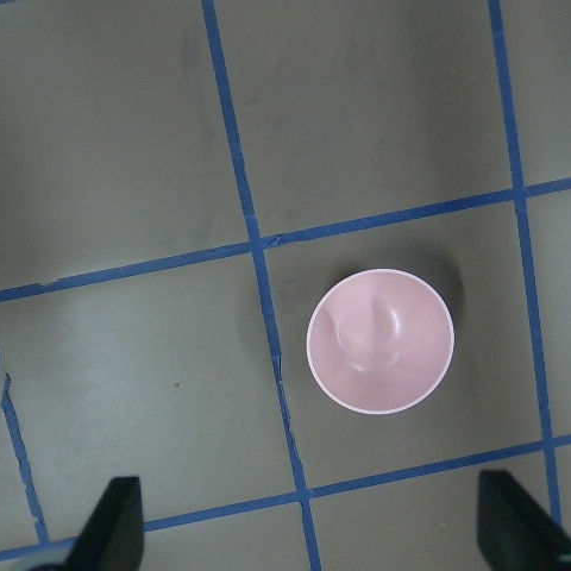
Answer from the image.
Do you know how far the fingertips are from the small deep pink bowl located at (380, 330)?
Approximately 34.2 cm

